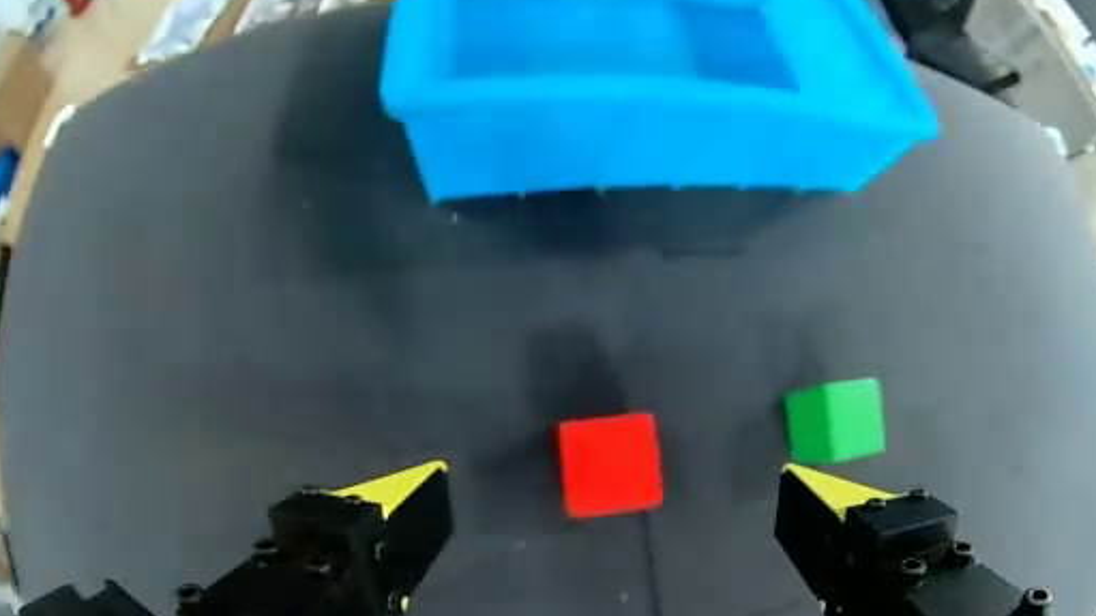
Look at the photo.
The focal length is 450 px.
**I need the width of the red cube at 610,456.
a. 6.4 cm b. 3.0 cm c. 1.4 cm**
b

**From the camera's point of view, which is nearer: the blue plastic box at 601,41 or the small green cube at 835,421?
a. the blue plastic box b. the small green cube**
b

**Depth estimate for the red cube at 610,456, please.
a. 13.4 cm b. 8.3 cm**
a

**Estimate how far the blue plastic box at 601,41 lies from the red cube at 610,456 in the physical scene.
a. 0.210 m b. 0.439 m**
a

